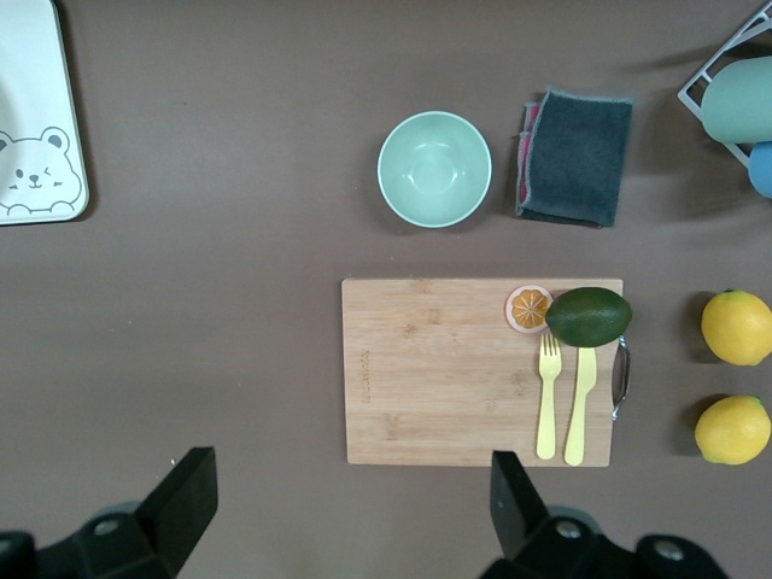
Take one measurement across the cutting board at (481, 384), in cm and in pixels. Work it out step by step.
Actual size ≈ 23.6 cm
Opposite edges: (481, 279), (481, 465)
Apparent size = 465 − 279 = 186 px
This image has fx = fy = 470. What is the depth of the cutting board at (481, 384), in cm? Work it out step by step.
Depth = focal length × actual size ÷ apparent size = 470 × 23.6 ÷ 186 = 59.6 cm
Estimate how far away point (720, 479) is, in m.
0.586
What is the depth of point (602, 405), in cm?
56.7
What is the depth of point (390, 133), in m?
0.543
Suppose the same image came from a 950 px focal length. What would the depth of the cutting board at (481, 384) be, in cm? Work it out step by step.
Depth = focal length × actual size ÷ apparent size = 950 × 23.6 ÷ 186 = 120.5 cm
